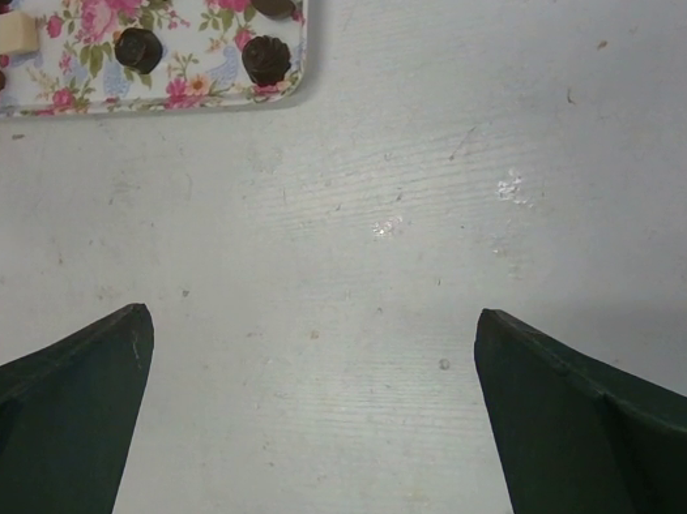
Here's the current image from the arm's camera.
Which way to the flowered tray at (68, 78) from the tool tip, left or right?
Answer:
Left, that's it.
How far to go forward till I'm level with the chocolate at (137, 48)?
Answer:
The chocolate at (137, 48) is 0.248 meters ahead.
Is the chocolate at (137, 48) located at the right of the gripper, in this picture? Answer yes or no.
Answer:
no
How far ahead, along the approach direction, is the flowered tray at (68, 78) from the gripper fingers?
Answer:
0.266 meters more.
